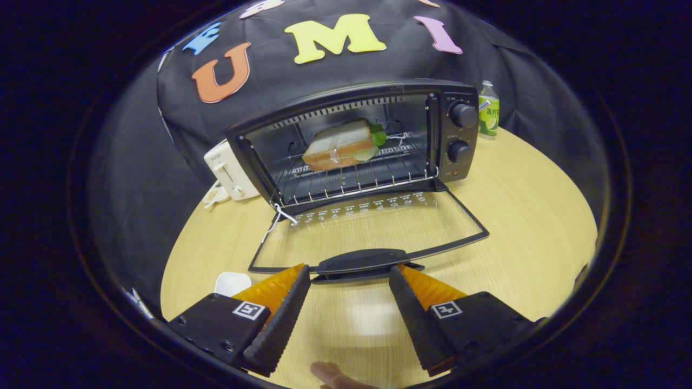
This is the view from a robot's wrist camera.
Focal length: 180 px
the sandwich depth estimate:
24.7 centimeters
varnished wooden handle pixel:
not in the image
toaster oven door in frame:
1
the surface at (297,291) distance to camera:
10.5 centimeters
